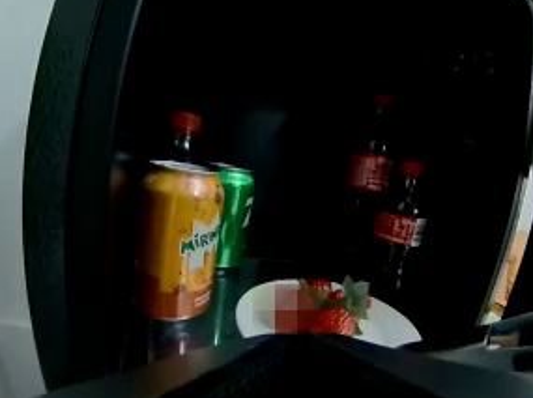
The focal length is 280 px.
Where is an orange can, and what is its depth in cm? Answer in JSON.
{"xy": [182, 197], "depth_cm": 17.7}
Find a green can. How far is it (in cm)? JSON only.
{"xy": [236, 180], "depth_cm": 29.6}
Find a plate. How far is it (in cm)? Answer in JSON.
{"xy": [386, 326], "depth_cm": 23.3}
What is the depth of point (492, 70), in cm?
24.4
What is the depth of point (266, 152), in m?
0.421
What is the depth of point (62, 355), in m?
0.101
